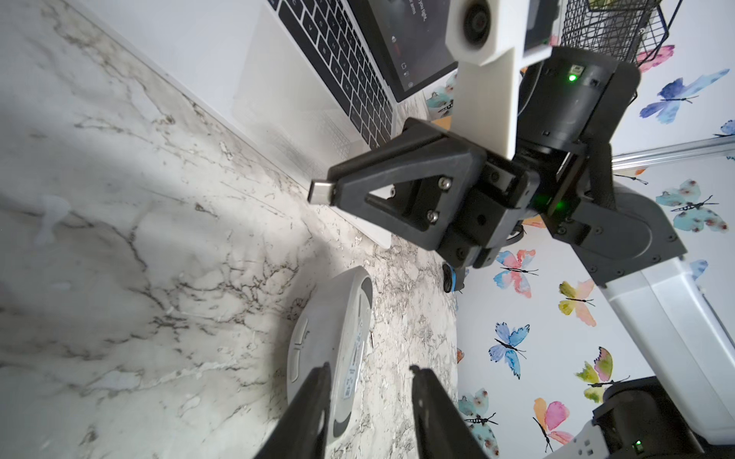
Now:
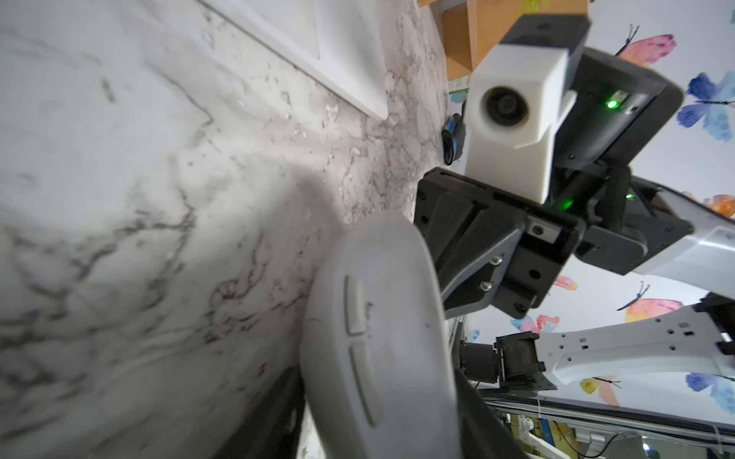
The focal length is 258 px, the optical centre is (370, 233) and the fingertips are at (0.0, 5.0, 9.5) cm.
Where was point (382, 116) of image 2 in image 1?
[386, 246]
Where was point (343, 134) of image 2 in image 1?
[361, 252]
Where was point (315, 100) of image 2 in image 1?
[351, 234]
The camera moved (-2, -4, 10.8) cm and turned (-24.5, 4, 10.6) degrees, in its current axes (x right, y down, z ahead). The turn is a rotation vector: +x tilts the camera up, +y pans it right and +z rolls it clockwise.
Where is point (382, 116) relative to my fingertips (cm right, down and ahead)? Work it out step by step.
In image 1: (386, 246)
Lens distortion: small
With the camera's turn undone = (386, 246) rotated by (24.5, -4, -10.6) degrees = (360, 130)
Disparity in x = 360 − 382 = -22 px
Pixels from centre = 360 − 370 = -10 px
Depth = (focal length × move right − pixels from centre × move ahead) ÷ disparity = (258 × (-2) − (-10) × 10.8) ÷ (-22) = (-516 − (-108)) ÷ (-22) = -408 ÷ (-22) = 18.5 cm
Right of the camera ≈ 0.8 cm
Down from the camera ≈ -7.9 cm
From the fingertips = (right, down, depth) − fingertips = (0.8, -7.9, 18.5) − (0.0, 5.0, 9.5) = (0.8, -12.9, 9.0) cm
If I closed now, would that point be between the fingertips? no
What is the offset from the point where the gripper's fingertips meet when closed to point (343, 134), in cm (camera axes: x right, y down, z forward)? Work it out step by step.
In image 1: (361, 252)
Lens distortion: small
With the camera's turn undone = (361, 252) rotated by (24.5, -4, -10.6) degrees = (335, 141)
Disparity in x = 335 − 343 = -8 px, too small to triangulate
Depth ≈ 14.8 cm
Right of the camera ≈ -1.6 cm
Down from the camera ≈ -5.3 cm
From the fingertips = (right, down, depth) − fingertips = (-1.6, -5.3, 14.8) − (0.0, 5.0, 9.5) = (-1.6, -10.3, 5.3) cm
If I closed now, would that point be between the fingertips? no
